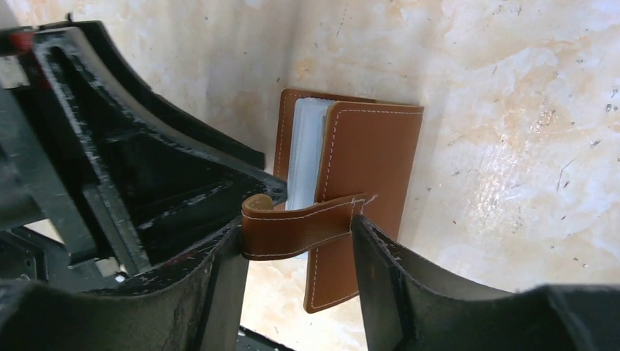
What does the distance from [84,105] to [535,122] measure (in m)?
0.204

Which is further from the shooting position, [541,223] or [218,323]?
[541,223]

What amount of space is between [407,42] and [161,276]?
16.5 cm

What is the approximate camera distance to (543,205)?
0.171 metres

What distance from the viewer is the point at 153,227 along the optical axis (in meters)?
0.143

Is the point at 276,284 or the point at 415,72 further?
the point at 276,284

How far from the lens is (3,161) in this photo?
111 mm

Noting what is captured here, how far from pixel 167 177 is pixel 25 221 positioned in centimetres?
5.8

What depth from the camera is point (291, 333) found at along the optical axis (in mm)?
246

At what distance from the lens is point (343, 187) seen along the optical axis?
14.9 centimetres

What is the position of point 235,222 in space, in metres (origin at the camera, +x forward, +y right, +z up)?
(0.129, -0.031, -0.018)

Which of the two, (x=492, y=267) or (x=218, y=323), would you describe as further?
(x=492, y=267)

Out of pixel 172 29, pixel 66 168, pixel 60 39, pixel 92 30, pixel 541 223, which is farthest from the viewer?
pixel 172 29

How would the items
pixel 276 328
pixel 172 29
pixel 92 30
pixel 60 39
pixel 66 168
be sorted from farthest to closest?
pixel 276 328 > pixel 172 29 > pixel 92 30 > pixel 66 168 > pixel 60 39

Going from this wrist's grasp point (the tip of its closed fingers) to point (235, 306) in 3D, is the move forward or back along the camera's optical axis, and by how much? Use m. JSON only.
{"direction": "back", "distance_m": 0.032}

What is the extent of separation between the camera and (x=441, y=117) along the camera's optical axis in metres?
0.177

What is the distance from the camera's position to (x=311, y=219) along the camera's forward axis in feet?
0.430

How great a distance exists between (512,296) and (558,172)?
0.165m

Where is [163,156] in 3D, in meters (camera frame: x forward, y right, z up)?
(0.138, -0.064, 0.009)

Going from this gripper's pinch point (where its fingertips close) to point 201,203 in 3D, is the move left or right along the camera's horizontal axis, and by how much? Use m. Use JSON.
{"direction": "left", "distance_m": 0.050}

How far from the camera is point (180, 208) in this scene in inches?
5.87

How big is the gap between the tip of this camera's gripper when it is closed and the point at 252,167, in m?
0.039

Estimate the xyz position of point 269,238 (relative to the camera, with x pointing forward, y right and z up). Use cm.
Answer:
(12.3, -1.6, -2.3)

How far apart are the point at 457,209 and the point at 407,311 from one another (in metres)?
0.131

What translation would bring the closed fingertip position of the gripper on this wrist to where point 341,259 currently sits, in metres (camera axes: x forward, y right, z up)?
(0.008, 0.019, -0.020)

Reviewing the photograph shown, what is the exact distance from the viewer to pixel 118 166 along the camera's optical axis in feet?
0.418

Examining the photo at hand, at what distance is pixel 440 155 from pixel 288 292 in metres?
0.147
